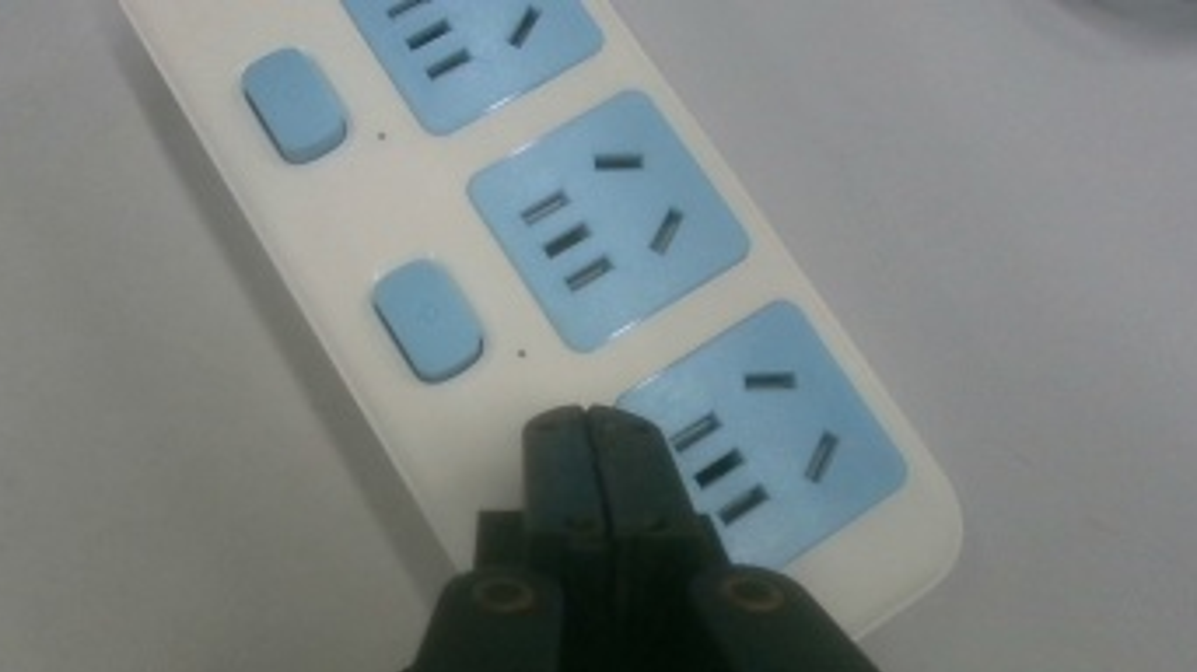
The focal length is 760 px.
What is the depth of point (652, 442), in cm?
8.7
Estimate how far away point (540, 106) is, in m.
0.122
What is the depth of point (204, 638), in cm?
13.4
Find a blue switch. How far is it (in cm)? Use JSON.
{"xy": [425, 320], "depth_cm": 11.4}
